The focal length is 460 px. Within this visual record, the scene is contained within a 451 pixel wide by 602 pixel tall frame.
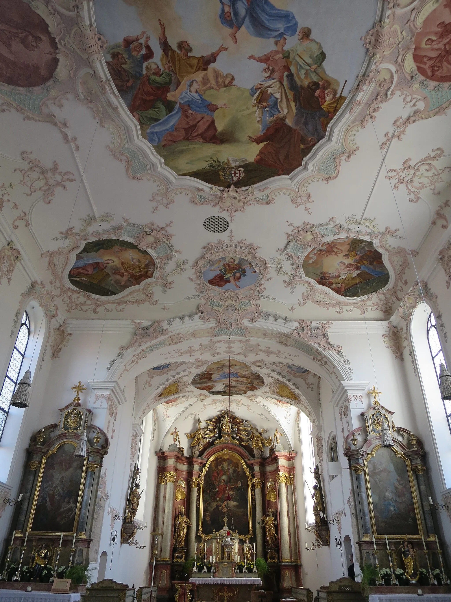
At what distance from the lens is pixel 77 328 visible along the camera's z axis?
14.4 m

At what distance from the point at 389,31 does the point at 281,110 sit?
2.22 meters

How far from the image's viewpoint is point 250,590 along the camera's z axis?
1750 cm

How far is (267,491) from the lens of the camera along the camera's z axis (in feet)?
76.9

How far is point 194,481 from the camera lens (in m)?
23.9

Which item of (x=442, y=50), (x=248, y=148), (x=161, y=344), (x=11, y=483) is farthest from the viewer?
(x=161, y=344)

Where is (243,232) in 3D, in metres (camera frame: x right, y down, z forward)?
(0.46, -1.74, 11.68)

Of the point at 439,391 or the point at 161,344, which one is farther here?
the point at 161,344

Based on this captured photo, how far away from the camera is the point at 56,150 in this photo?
9430mm

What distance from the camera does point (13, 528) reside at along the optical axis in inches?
442

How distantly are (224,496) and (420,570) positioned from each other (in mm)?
14803

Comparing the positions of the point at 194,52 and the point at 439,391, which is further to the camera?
the point at 439,391

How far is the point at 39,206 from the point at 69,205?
26.1 inches

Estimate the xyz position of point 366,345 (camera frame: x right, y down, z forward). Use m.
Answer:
(4.37, 1.37, 14.14)

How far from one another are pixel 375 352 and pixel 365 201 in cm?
526

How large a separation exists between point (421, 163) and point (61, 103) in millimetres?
7348

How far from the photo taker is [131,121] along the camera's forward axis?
29.3 feet

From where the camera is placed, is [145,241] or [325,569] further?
[325,569]

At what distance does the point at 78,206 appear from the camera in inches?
425

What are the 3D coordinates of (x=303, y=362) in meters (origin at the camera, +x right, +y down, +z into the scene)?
(2.67, 2.10, 15.61)

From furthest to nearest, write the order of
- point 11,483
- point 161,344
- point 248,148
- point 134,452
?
1. point 134,452
2. point 161,344
3. point 11,483
4. point 248,148

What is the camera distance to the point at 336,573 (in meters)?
15.4

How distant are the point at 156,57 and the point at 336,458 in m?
12.9
